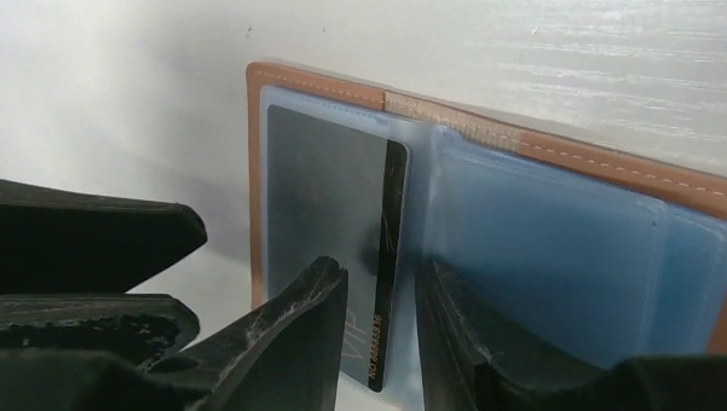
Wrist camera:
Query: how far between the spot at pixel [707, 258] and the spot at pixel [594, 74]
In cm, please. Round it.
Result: 4 cm.
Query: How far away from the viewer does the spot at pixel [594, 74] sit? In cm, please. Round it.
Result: 11 cm.
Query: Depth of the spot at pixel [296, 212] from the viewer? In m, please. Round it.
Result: 0.18 m.
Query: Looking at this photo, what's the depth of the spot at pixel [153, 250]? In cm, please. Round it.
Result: 18 cm.
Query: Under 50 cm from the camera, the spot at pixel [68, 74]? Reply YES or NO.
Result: YES.
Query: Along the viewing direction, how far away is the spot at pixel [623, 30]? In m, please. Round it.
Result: 0.10 m.
